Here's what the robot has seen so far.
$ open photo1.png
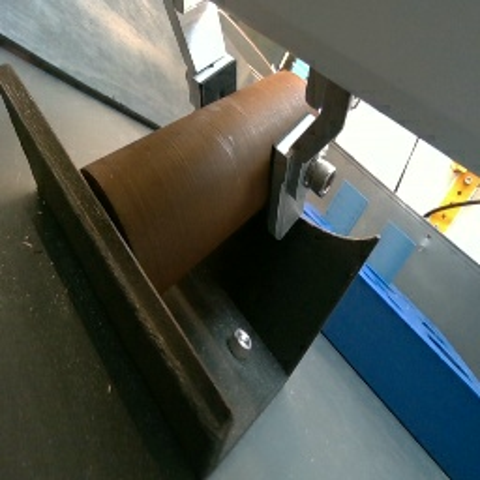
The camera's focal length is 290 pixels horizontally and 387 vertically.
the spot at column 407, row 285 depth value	19.5in
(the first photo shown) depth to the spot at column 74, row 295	4.2in
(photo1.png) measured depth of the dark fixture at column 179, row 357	2.7in
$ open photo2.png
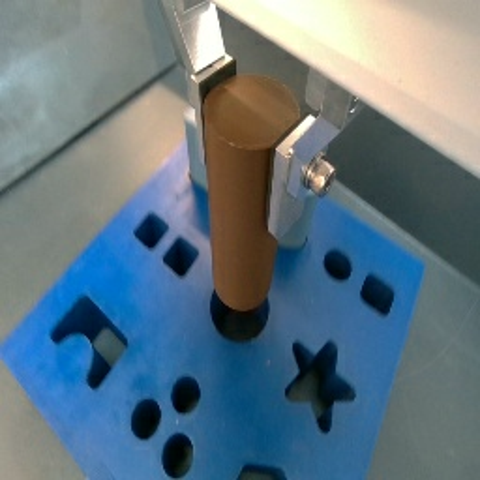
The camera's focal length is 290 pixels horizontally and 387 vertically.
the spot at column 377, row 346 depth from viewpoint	8.1in
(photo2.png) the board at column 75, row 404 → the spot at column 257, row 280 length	5.1in
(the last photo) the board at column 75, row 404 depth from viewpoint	7.3in
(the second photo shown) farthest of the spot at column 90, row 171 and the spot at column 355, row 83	the spot at column 90, row 171
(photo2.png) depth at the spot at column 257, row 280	6.9in
